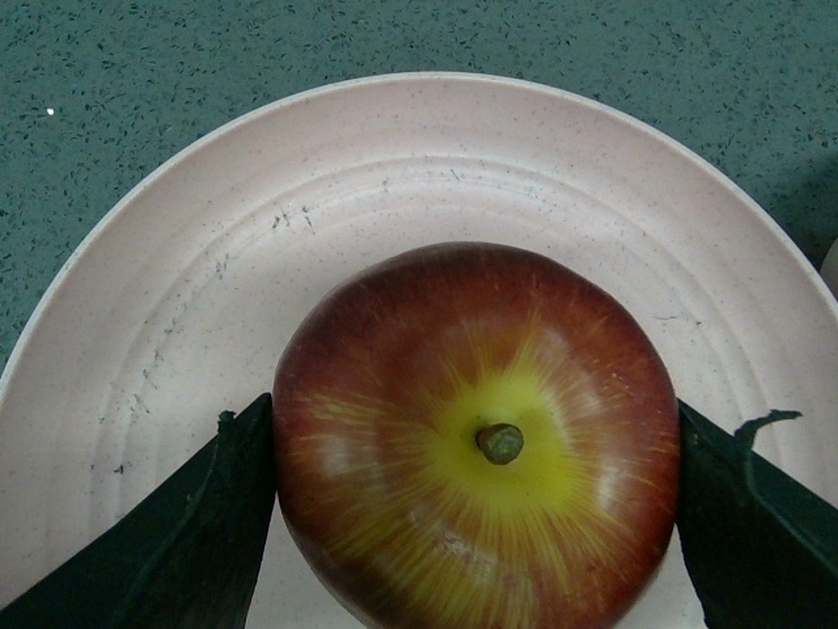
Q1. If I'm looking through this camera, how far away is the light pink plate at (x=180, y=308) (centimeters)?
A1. 15.1

